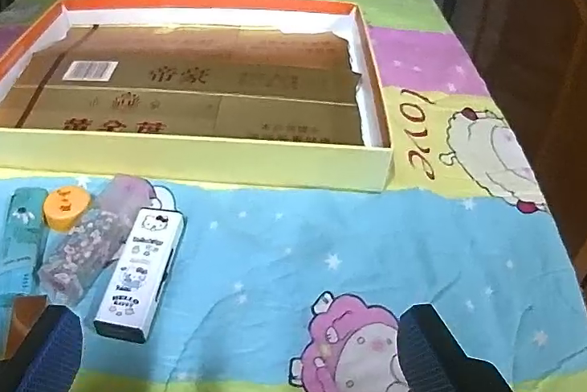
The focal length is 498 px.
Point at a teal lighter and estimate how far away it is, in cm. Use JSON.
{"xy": [12, 244], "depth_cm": 25.2}
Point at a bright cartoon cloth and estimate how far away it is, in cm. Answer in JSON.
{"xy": [331, 223], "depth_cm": 27.8}
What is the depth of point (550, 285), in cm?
24.2
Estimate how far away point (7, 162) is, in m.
0.310
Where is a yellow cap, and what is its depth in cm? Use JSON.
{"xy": [64, 206], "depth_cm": 27.4}
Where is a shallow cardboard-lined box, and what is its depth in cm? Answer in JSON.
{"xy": [163, 163], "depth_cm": 29.6}
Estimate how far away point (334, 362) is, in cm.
21.3
